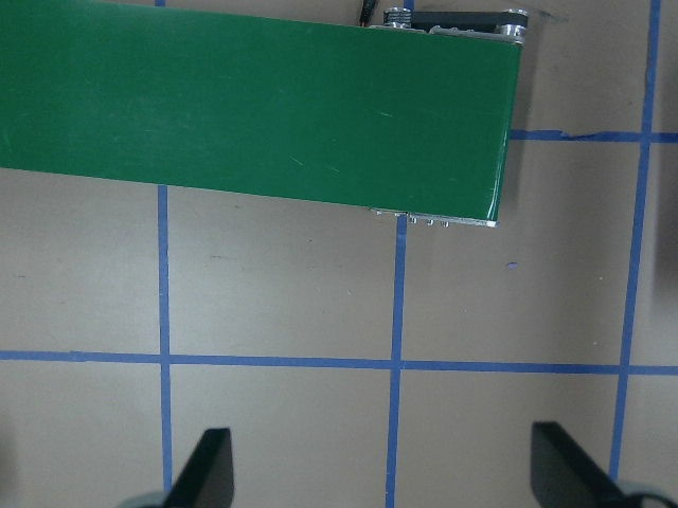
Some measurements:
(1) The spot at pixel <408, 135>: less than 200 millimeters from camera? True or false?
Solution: False
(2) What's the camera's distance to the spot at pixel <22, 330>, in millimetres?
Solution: 521
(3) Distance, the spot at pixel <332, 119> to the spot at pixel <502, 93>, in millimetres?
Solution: 147
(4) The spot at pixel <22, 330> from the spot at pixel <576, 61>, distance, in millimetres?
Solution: 635
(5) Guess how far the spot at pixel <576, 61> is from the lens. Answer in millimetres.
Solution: 480
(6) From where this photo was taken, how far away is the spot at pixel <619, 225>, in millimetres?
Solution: 499
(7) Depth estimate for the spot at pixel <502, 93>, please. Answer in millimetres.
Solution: 417
